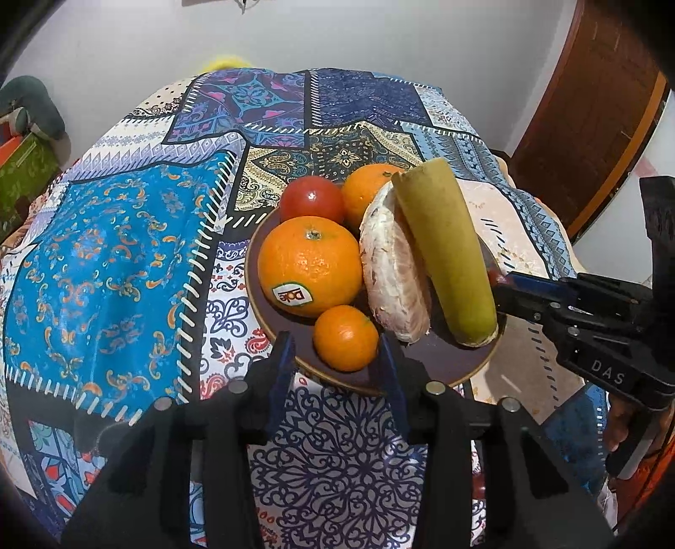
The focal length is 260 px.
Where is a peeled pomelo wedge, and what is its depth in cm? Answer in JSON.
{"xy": [395, 279], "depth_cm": 12.8}
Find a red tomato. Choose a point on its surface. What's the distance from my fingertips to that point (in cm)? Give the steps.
Where the fingertips would meet: pixel (338, 340), depth ~ 13.1 cm
Red tomato: pixel (311, 199), depth ~ 16.7 cm
Forward = object depth - fingertip depth = 16.7 - 13.1 = 3.6 cm
Right of the fingertips ~ -1.8 cm
Down from the fingertips ~ -8.3 cm
Distance = sqrt(forward**2 + right**2 + down**2) = sqrt(3.6**2 + (-1.8)**2 + (-8.3)**2) = 9.2 cm
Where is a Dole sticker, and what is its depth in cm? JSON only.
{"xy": [292, 295], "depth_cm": 12.5}
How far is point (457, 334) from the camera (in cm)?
14.1
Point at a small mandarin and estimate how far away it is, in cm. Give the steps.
Location: (345, 338)
Opposite edges: (318, 317), (372, 361)
Size in the image = sqrt((372 - 318)**2 + (361 - 317)**2) = 70 px
Real size ~ 3.5 cm
Distance = focal length * real size / size in the image = 260 * 3.5 / 70 = 13.0 cm
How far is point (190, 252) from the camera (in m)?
0.161
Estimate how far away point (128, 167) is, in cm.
20.9
